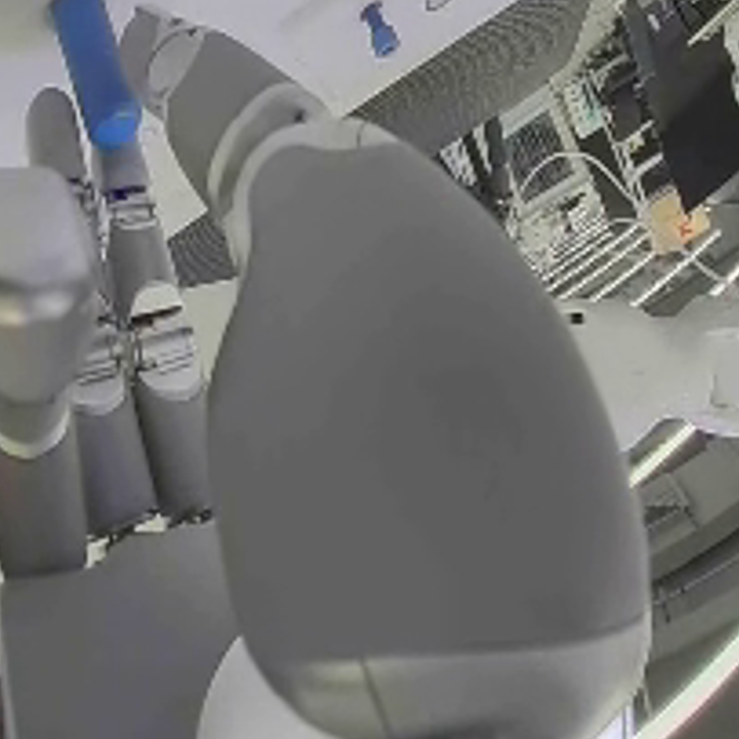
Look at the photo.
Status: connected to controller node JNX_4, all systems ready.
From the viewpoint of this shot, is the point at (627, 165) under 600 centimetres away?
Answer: Yes.
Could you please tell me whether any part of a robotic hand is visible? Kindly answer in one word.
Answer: Yes
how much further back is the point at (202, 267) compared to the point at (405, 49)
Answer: About 29 centimetres.
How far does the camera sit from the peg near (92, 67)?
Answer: About 10 centimetres.
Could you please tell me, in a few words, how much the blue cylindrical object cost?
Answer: Sorry, I can't tell its price.
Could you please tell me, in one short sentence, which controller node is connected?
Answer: The connected controller node is JNX_4.
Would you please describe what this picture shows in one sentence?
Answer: A grey robotic hand is seen up close with a blue cylindrical object near its fingertips, above a pale surface, with cluttered equipment and cables in the background.
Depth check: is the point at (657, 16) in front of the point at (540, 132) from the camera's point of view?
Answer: Yes.
